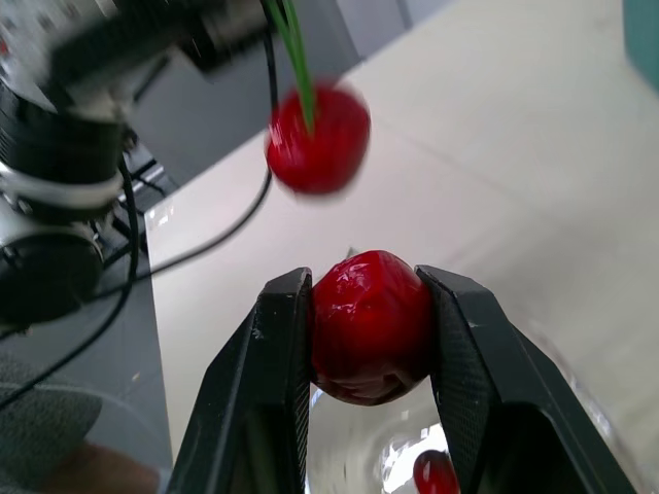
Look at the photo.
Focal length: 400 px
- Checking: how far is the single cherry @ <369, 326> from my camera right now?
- 7.8 centimeters.
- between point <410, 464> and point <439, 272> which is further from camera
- Point <410, 464>.
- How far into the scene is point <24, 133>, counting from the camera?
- 18.8 centimeters.
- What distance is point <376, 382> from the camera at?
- 8.1 centimeters.
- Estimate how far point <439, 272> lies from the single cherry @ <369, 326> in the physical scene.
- 2.5 centimeters.
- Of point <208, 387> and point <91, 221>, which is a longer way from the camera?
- Point <91, 221>.
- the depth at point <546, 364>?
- 6.1 centimeters.
